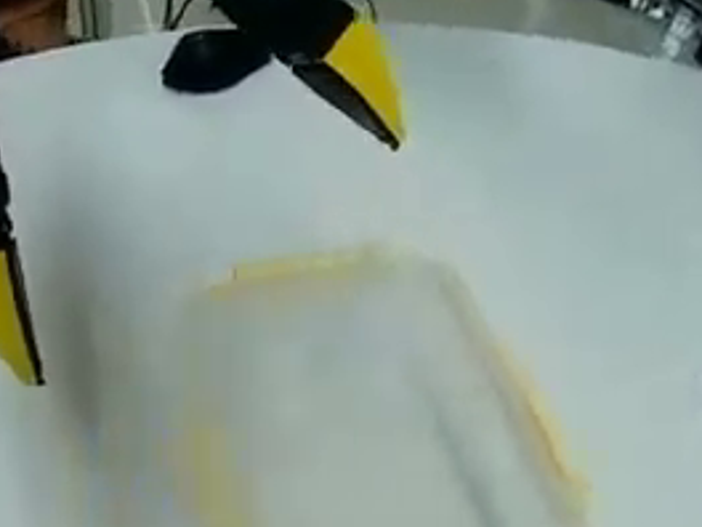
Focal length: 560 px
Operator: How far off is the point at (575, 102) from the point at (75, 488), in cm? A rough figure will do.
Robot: About 53 centimetres.
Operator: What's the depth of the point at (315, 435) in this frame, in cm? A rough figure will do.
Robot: About 24 centimetres.
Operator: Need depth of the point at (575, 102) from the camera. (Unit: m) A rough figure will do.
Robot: About 0.52 metres.
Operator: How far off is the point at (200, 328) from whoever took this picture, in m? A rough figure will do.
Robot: About 0.27 metres.
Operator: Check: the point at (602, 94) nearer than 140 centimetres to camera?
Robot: Yes.
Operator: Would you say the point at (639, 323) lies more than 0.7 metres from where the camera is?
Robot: No.
